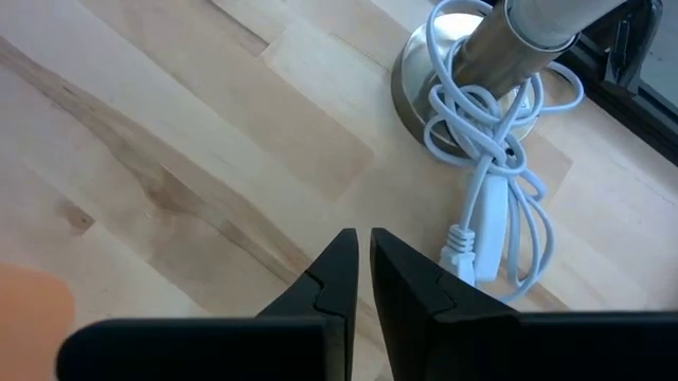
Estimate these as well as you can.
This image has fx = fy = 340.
Is the point at (214, 300) or the point at (424, 205) the nearer one? The point at (214, 300).
I'd like to know how much farther the point at (85, 106) is than the point at (117, 357) from where the camera is. Roughly 0.160 m.
Give me the range from the camera to the point at (438, 62). Roughly 0.181 m.
Which is the far one, the point at (470, 42) or the point at (232, 43)? The point at (232, 43).
What's the 3D distance the point at (232, 43) to the point at (214, 300)? Roughly 0.154 m.
